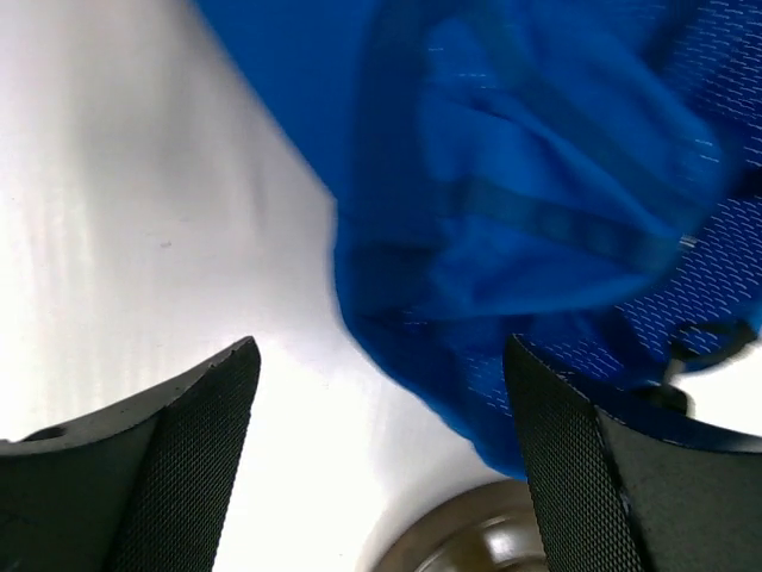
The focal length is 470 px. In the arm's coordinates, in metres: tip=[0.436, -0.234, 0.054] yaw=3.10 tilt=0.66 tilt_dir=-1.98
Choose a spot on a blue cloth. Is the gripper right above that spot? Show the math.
Blue cloth: pixel (524, 201)
Where the gripper would land: (379, 344)
Offset right in the image ~ 0.060 m
Offset up in the image ~ 0.043 m
Image right, in the arm's axes = (cos(yaw), sin(yaw)) = (cos(3.10), sin(3.10)) = (-0.999, 0.042)
Image up, in the arm's axes = (-sin(yaw), cos(yaw)) = (-0.042, -0.999)
Move = offset right * image right + offset up * image up = 0.060 * (-0.999, 0.042) + 0.043 * (-0.042, -0.999) = (-0.062, -0.040) m
Target = tip + move = (0.436, -0.234) + (-0.062, -0.040) = (0.374, -0.274) m
Length of the move = sqrt((-0.062)**2 + (-0.040)**2) = 0.074 m
Lined up (within 0.02 m)? 0.074 >= 0.02, so no
